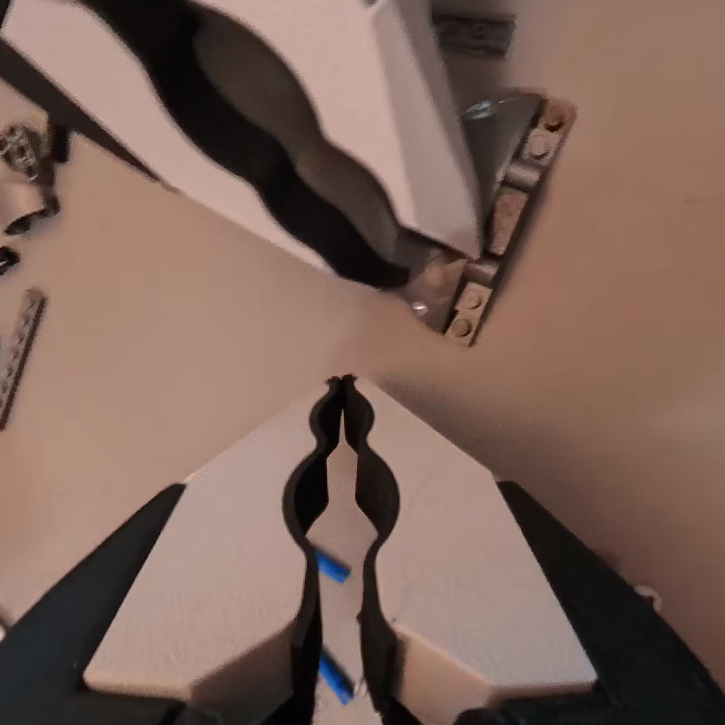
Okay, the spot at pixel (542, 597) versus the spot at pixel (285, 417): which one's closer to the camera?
The spot at pixel (542, 597)
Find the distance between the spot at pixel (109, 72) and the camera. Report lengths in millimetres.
116 millimeters
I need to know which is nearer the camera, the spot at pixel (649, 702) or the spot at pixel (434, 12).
The spot at pixel (649, 702)
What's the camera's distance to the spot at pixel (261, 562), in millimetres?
75 millimeters
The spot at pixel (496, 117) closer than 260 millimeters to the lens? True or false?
True
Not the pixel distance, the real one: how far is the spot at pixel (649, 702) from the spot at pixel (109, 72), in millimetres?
142 millimeters
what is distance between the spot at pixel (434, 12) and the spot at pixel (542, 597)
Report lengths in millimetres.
153 millimeters
